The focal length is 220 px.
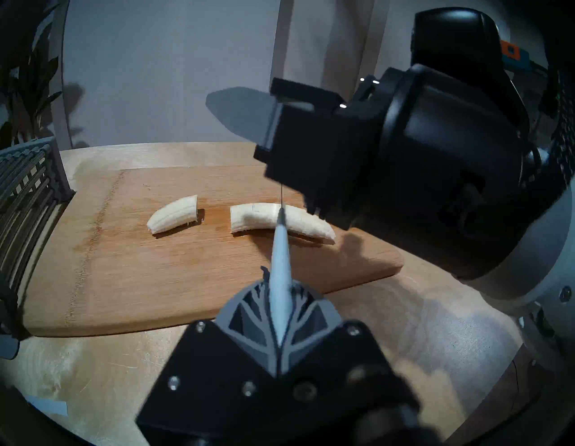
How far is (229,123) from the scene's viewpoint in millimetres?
117

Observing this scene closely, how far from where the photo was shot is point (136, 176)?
29.6 cm

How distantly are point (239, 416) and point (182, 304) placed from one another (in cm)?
13.1

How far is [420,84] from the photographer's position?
0.248 ft

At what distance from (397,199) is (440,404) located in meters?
0.179

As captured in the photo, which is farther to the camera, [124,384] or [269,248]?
[269,248]

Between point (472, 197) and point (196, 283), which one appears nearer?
point (472, 197)

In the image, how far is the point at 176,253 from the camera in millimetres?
197

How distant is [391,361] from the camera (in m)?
0.161

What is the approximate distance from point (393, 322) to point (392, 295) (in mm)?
33

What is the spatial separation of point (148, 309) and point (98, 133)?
5.448ft

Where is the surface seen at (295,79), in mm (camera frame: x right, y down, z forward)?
(98, -1028, 1499)

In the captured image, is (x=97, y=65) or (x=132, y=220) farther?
(x=97, y=65)

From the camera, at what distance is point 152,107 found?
127.5cm

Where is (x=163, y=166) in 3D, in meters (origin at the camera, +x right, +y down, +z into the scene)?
(-0.210, -0.097, 0.373)

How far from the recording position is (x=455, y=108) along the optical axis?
7.1 cm

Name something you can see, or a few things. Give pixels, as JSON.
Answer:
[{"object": "knife", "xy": [281, 264]}]

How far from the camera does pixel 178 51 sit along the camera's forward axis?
1.130 m
